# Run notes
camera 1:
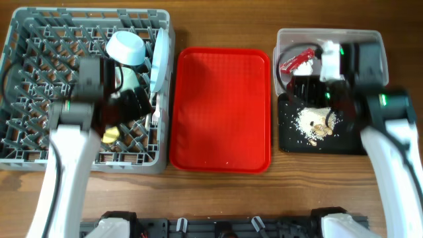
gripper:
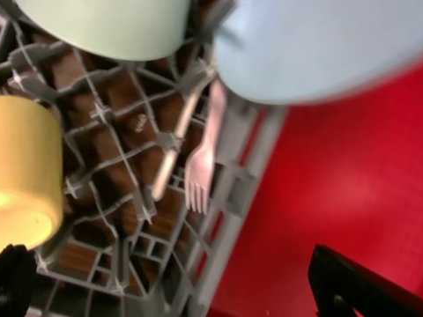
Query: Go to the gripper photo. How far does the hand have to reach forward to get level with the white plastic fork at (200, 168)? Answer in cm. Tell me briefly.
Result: 14.3 centimeters forward.
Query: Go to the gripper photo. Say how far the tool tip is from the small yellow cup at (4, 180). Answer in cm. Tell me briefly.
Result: The fingertips are 10.7 centimeters from the small yellow cup at (4, 180).
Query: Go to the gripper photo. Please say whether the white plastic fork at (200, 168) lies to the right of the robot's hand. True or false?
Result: True
